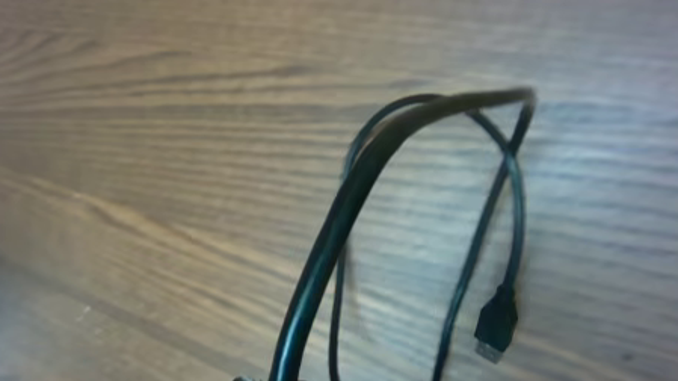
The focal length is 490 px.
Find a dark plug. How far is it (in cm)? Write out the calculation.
Location: (497, 315)
Edge pixels: (487, 358), (507, 286)
Size in pixels = sqrt((507 - 487)^2 + (358 - 286)^2) = 75 px
Real size: about 4.0 cm
Depth = focal length * real size / size in pixels = 490 * 4.0 / 75 = 26.1 cm
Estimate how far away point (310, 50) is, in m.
0.305
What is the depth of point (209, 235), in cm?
33.1
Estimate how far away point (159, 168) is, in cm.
35.1
